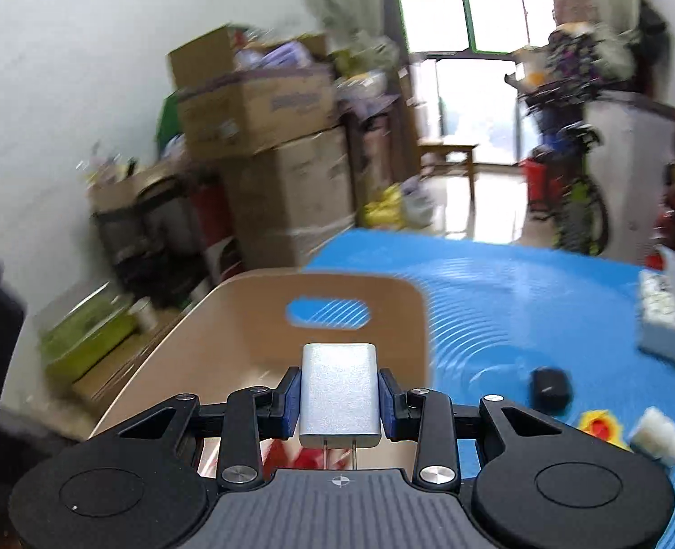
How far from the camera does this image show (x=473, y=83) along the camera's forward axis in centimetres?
248.1

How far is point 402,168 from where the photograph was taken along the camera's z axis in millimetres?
1955

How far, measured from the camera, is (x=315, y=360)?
0.123m

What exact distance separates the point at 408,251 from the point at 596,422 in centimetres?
42.0

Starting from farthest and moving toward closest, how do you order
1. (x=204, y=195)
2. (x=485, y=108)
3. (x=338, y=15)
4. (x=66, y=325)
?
(x=485, y=108)
(x=338, y=15)
(x=204, y=195)
(x=66, y=325)

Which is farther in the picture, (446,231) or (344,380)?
(446,231)

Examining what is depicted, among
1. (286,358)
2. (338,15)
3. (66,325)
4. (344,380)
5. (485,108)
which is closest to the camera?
(344,380)

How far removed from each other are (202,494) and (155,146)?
1485 millimetres

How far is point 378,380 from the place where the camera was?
11.7 cm

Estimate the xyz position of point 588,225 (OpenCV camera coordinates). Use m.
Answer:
(0.536, -0.117, 0.572)

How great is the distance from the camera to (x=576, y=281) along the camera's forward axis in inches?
16.93

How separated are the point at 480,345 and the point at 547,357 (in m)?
0.083

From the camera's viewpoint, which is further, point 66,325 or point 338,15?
point 338,15

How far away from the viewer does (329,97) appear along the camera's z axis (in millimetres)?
1066

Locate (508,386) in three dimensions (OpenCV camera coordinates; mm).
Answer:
(174, 111, 297)

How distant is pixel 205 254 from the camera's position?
1.066 meters

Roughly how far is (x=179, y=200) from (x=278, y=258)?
1.225 feet

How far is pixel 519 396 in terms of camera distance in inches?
11.15

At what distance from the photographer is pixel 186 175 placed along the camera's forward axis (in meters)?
0.963

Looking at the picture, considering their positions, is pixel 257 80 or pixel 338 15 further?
pixel 338 15

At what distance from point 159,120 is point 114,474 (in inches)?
59.47

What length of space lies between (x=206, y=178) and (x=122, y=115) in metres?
0.501

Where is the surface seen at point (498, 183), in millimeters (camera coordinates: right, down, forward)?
(1322, -775, 2499)
